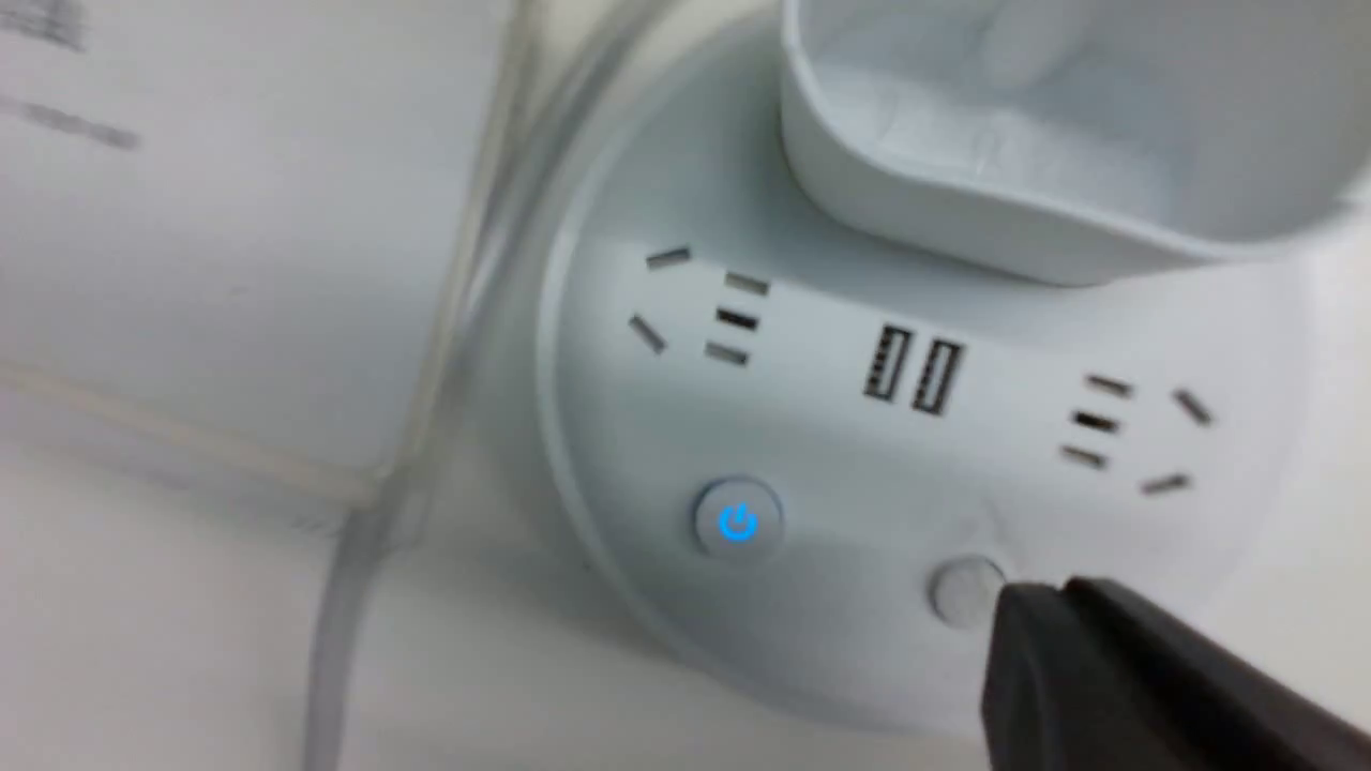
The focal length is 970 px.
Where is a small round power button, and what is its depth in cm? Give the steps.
Pixel: (740, 523)
Edges: (694, 520), (782, 520)
Size in pixels = 782 − 694 = 88 px
Real size ≈ 1.5 cm
Distance from the camera = focal length × real size / size in pixels = 970 × 1.5 / 88 = 16.5 cm
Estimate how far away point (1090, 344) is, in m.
0.16
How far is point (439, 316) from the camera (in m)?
0.16
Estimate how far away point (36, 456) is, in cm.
21.3
